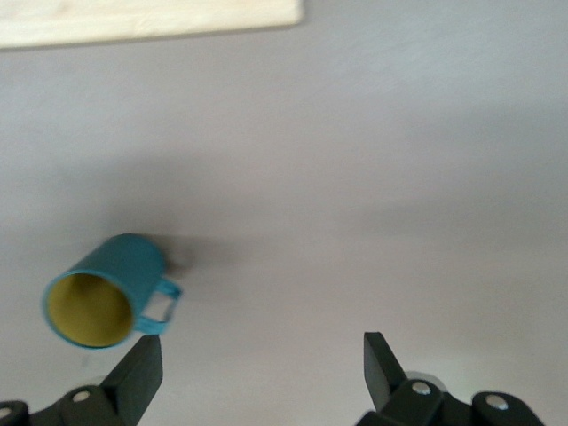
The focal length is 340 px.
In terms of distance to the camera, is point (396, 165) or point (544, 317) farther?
point (544, 317)

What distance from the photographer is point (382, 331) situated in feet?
1.395

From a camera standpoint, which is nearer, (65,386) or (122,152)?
(122,152)

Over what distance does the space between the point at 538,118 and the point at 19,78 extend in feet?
1.697

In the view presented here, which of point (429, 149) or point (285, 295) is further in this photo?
point (285, 295)

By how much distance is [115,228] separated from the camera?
1.218ft

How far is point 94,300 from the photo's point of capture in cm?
34.2

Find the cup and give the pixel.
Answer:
(107, 287)

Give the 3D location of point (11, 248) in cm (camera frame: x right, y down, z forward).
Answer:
(-30.1, 3.8, 37.4)

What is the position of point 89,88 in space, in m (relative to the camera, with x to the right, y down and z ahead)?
(-0.190, -0.122, 0.328)

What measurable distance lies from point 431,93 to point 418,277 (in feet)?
0.674

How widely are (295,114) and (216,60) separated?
91 millimetres

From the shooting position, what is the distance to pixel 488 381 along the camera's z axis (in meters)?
0.454

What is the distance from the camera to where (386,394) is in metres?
0.115

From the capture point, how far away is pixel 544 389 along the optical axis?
1.513 ft

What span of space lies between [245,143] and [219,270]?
0.482 feet

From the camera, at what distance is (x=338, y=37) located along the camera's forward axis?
325 mm

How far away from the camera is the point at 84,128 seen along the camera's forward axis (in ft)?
1.111
